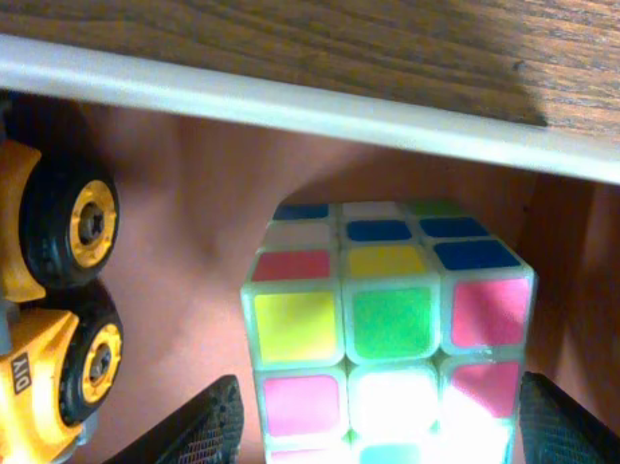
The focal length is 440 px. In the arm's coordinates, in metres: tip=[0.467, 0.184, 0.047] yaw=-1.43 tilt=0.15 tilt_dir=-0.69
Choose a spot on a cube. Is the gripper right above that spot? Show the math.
Cube: pixel (487, 276)
Spot straight below the gripper: (368, 399)
Error right in the picture ~ 0.024 m
Error up in the picture ~ 0.028 m
Picture right, in the arm's axes = (cos(yaw), sin(yaw)) = (cos(-1.43), sin(-1.43)) = (0.140, -0.990)
Picture up, in the arm's axes = (-sin(yaw), cos(yaw)) = (0.990, 0.140)
Move = error right * picture right + error up * picture up = 0.024 * (0.140, -0.990) + 0.028 * (0.990, 0.140) = (0.031, -0.020) m
Target = tip + move = (0.467, 0.184) + (0.031, -0.020) = (0.498, 0.164) m
Length of the move = sqrt(0.031**2 + (-0.020)**2) = 0.037 m
Lined up (within 0.02 m)? 0.037 >= 0.02, so no
